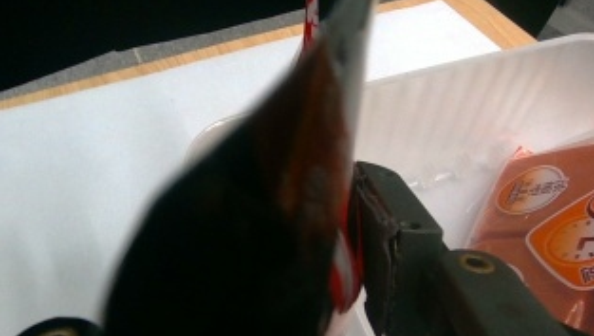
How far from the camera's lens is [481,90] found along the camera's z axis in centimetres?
22.7

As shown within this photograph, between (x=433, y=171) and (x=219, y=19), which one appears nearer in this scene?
(x=433, y=171)

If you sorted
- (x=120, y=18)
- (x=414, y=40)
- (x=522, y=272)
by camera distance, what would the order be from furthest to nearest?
(x=120, y=18) > (x=414, y=40) > (x=522, y=272)

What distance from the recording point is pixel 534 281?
0.179 metres

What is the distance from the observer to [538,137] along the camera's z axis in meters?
0.270

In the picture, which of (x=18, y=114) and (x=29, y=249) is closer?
(x=29, y=249)

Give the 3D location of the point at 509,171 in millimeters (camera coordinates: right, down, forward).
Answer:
(125, 2, 249)

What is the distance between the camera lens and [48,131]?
0.959 feet

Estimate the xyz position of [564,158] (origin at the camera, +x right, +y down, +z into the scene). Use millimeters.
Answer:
(142, -5, 224)

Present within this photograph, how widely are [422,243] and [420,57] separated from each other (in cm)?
31.2

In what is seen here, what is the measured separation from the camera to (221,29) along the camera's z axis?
1222 millimetres

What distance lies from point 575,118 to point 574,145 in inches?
1.29

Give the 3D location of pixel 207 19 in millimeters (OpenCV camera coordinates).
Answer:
(-258, -427, 1181)

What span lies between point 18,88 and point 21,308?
1.061 m

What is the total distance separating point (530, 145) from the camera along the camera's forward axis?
274 millimetres

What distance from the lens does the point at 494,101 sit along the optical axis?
0.787 ft

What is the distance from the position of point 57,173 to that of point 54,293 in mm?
86

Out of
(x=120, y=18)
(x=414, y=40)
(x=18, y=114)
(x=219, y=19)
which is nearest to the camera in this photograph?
(x=18, y=114)

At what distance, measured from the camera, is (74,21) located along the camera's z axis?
3.269 ft

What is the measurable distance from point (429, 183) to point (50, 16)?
1032 mm

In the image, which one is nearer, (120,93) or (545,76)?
(545,76)

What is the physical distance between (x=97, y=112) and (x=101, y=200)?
0.084 m

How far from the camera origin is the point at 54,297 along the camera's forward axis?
0.717 ft
